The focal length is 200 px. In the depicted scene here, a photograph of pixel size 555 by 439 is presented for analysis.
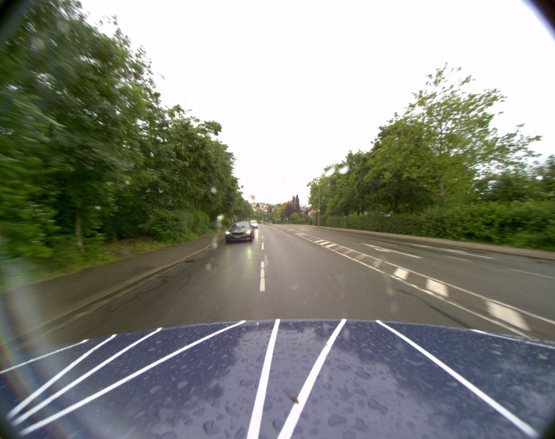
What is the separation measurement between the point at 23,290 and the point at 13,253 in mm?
894

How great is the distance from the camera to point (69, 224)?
6623 mm

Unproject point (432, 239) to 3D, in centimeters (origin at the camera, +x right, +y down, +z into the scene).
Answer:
(1149, 147, 1443)

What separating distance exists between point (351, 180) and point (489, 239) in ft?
56.0

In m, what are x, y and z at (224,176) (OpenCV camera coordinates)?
(-5.87, -4.69, 21.74)

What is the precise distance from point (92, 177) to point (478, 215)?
18.6 m

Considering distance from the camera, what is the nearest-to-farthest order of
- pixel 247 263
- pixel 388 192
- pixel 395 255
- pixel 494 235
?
pixel 247 263, pixel 395 255, pixel 494 235, pixel 388 192

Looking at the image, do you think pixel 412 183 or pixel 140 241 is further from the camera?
pixel 412 183

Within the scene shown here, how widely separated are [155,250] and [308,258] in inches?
307

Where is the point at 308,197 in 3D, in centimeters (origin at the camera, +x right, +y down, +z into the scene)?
(740, -534, 4738)

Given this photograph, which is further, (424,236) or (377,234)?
(377,234)

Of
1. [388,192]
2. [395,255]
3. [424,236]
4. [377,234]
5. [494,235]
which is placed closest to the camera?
[395,255]

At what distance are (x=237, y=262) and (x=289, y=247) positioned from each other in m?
4.42

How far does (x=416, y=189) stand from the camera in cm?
1817

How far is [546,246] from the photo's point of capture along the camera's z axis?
8911 millimetres

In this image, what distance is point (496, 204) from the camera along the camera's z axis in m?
12.1

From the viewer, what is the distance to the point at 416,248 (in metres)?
10.9

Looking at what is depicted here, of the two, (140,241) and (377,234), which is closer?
(140,241)

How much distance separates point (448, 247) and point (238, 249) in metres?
12.1

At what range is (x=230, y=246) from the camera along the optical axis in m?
13.0

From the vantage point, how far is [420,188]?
1636cm

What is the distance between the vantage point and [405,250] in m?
10.2

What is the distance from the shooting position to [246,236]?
13.5 m
